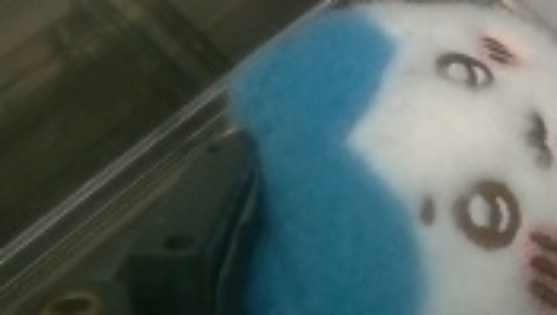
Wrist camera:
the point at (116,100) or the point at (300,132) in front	The point at (300,132)
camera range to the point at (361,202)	7.2 cm
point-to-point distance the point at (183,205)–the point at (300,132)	1.5 cm
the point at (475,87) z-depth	7.6 cm
